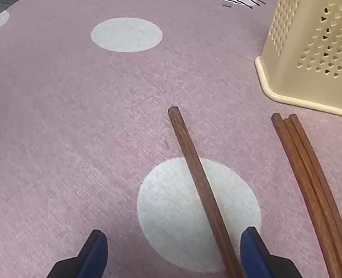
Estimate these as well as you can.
[request] From the camera's point of view, is pixel (255, 68) or pixel (124, 158) farther away?
[reply] Pixel (255, 68) is further away.
[request] Could you check if pixel (317, 139) is closer to the camera than 10 cm?
[reply] Nope.
[request] Depth-wise, which is further back, pixel (191, 91) or the single long brown wooden chopstick at (210, 206)?
[reply] Pixel (191, 91).
[request] How far are the single long brown wooden chopstick at (210, 206) and pixel (317, 139) from each other?
[reply] Looks like 11.2 cm.
[request] From this vantage point, how far off is pixel (117, 106)?
[reply] Roughly 19.5 cm.
[request] i need the depth for pixel (233, 255)
[reply] It's 13.4 cm away.
